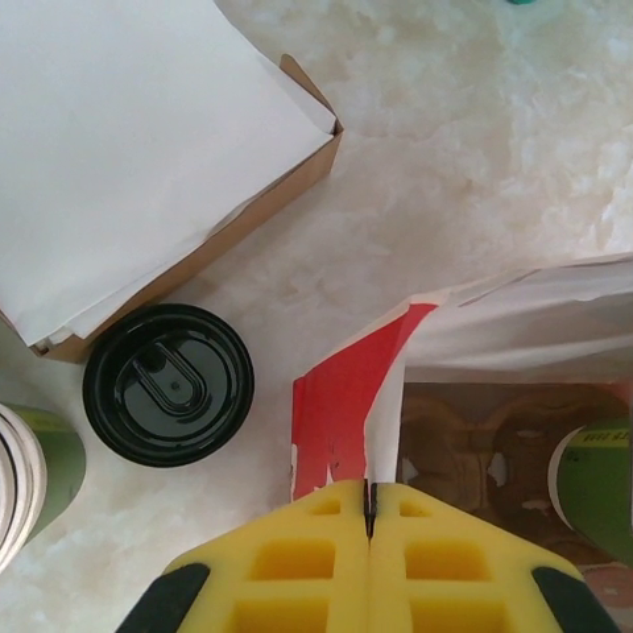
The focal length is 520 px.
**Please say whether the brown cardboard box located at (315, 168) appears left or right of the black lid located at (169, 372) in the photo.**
Right

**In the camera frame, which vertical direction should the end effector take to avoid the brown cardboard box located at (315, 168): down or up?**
Down

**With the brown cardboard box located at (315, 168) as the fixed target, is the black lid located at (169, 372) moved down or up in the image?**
Up

